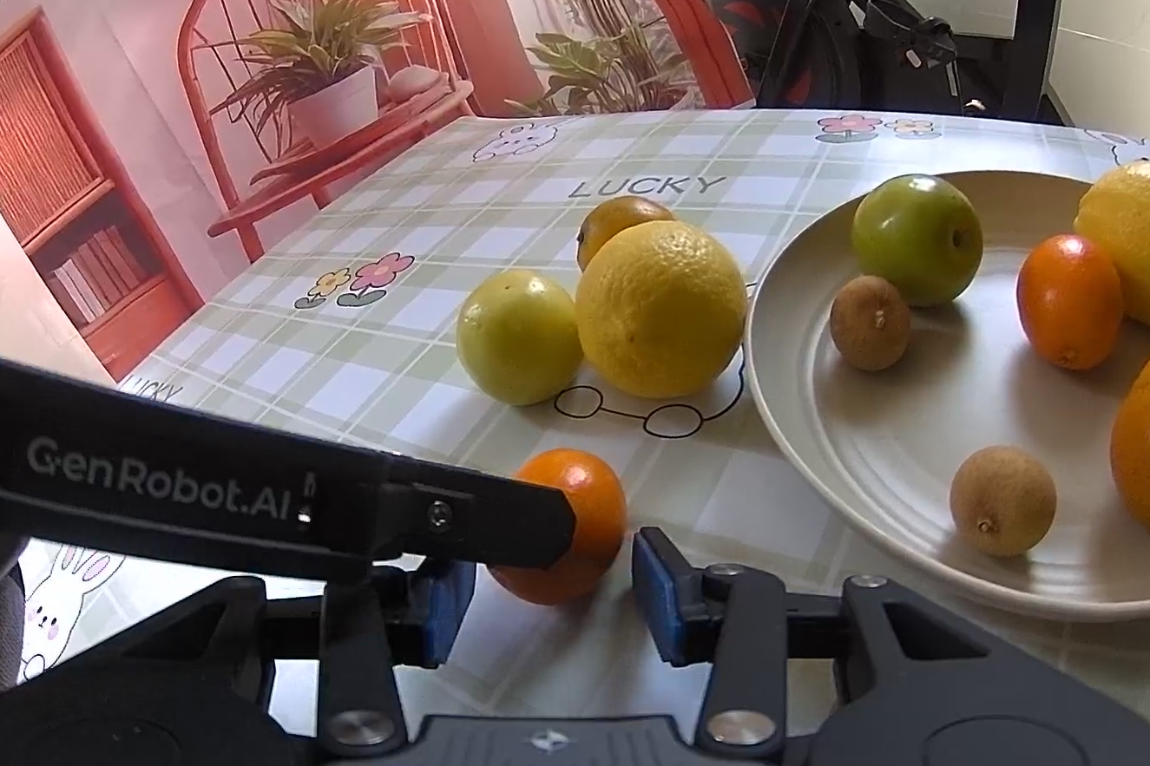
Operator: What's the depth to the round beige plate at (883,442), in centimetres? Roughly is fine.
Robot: 16 centimetres
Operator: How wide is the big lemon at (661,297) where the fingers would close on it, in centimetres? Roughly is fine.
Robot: 5 centimetres
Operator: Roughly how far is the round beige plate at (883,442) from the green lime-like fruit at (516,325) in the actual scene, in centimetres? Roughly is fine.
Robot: 12 centimetres
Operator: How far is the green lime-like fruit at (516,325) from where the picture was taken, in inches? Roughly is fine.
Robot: 8 inches
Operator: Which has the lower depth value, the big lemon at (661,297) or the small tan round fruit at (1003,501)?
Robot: The small tan round fruit
